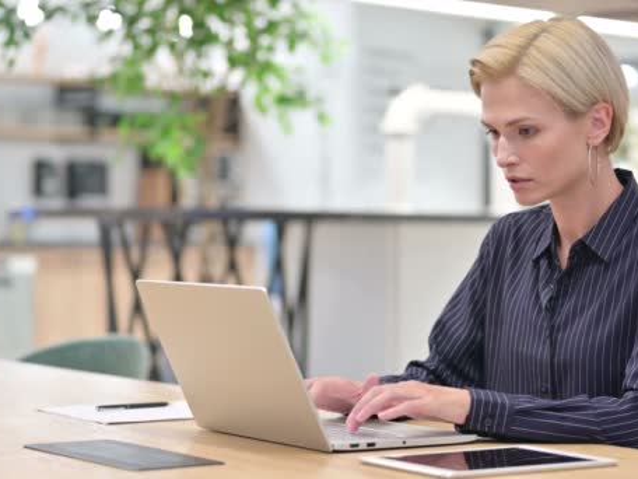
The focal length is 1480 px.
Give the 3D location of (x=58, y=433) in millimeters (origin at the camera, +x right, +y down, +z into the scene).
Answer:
(-348, 258, 1974)

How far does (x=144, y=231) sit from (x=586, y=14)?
2238 mm

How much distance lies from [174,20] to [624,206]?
12.6 ft

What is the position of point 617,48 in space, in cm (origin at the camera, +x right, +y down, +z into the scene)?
(95, -61, 468)

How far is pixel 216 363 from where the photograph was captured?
1.86m

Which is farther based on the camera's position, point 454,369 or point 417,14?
point 417,14

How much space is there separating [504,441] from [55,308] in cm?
739

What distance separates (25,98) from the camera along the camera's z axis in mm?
9316

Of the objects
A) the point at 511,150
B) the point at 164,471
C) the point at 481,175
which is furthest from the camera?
the point at 481,175

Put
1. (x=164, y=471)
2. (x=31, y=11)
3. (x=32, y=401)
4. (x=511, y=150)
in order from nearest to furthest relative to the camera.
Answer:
(x=164, y=471) < (x=511, y=150) < (x=32, y=401) < (x=31, y=11)

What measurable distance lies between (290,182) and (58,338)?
1811 millimetres

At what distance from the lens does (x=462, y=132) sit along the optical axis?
29.4ft

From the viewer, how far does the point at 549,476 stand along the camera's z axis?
155cm

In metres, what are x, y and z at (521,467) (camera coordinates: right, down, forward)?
(0.22, 0.25, 1.60)

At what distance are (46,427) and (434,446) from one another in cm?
56

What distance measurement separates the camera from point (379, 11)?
9.03 meters

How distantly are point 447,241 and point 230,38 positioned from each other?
116 centimetres

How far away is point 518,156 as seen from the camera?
6.39 ft

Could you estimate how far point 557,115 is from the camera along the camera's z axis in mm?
1948

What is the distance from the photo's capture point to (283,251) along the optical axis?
5784mm

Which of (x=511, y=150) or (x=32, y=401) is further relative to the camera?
(x=32, y=401)

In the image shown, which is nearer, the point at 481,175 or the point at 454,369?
the point at 454,369

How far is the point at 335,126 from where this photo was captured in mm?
9085
